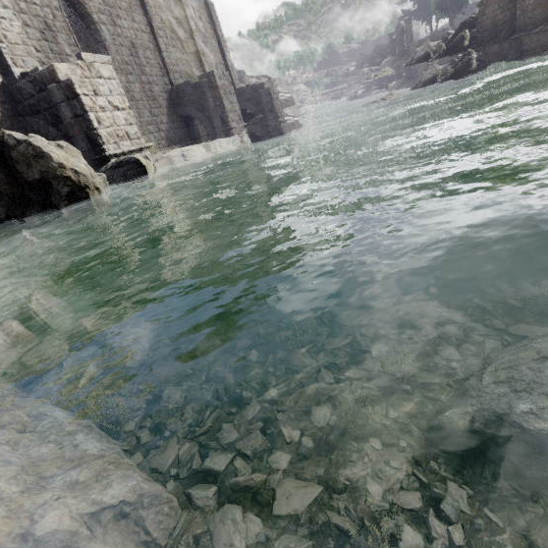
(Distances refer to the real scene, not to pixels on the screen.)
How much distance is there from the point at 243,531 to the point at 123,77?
19.5m

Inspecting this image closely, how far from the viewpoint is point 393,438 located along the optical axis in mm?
1891

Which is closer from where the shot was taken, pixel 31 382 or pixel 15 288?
pixel 31 382

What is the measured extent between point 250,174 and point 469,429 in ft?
23.6

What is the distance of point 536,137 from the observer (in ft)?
25.1

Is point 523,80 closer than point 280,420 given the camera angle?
No

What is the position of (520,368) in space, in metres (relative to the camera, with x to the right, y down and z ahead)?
(1.42, 0.54, 1.75)

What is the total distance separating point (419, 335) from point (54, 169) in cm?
672

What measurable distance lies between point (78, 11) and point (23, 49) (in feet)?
16.9

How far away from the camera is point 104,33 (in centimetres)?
1501

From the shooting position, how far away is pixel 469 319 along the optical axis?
8.56ft

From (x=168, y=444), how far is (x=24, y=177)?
6.37m

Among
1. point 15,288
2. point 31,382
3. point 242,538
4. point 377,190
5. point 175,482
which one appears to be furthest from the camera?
point 377,190

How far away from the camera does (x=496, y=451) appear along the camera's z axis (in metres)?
1.63

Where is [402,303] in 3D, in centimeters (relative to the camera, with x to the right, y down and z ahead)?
(126, 29, 303)

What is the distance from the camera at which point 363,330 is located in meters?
2.77

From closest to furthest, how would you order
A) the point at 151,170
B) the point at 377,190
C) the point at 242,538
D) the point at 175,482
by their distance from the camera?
the point at 242,538 < the point at 175,482 < the point at 377,190 < the point at 151,170

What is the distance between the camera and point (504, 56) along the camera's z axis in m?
20.4

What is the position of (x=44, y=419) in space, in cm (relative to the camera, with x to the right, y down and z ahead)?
(-154, 98, 219)

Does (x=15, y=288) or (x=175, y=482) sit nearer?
(x=175, y=482)

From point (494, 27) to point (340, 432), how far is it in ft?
123

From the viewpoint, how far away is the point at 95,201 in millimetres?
6594

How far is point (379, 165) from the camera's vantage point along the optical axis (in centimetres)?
837
